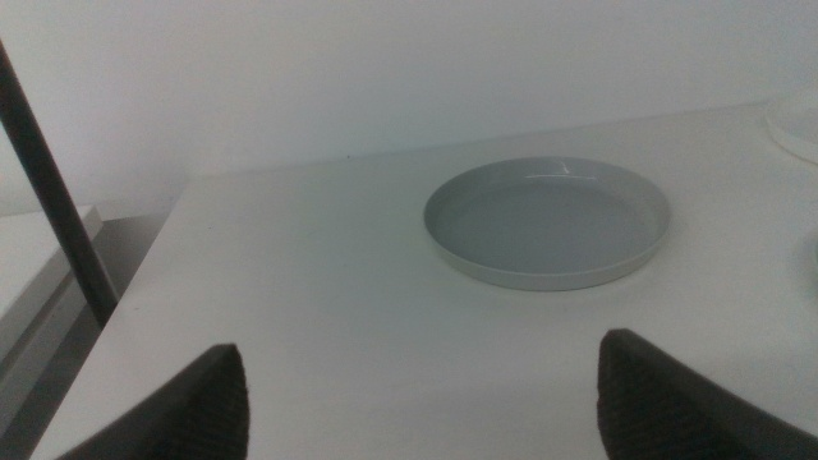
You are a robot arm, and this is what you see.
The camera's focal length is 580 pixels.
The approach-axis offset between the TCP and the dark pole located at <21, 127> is 27.3 cm.
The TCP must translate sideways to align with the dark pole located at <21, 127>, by 25.3 cm to the left.
